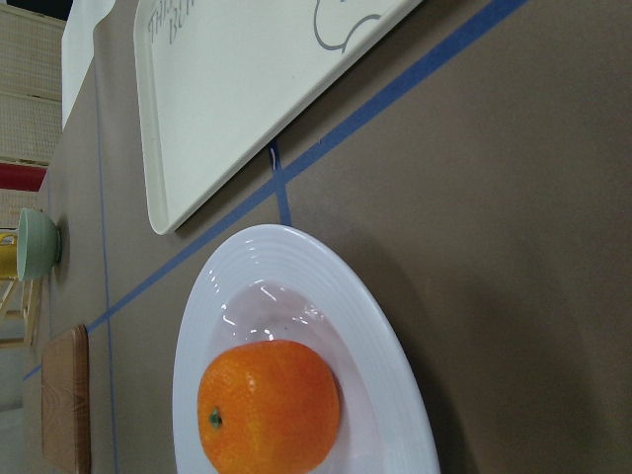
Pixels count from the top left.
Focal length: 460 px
Operator: Estimate depth: pixel column 422, row 33. Answer in mm. Just the number.
Robot: 202
Operator: Distance of pixel column 419, row 437 from the lens (mm)? Just the number.
Robot: 154
Operator: Find out if pixel column 325, row 141 is farther than 100 mm from the camera
Robot: yes
Operator: Distance of pixel column 181, row 204 from the lens (mm)? Just the number.
Robot: 399
Operator: Can you estimate how far pixel column 422, row 33 is from pixel column 422, row 426 (mm)? Just the number.
Robot: 162
